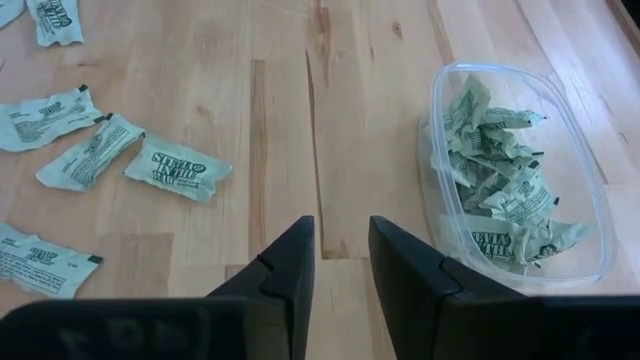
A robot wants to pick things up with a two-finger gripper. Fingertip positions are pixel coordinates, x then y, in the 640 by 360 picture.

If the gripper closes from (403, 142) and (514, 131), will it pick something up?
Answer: Yes

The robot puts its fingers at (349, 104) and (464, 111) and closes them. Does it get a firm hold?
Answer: No

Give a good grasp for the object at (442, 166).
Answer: [[403, 141], [524, 145]]

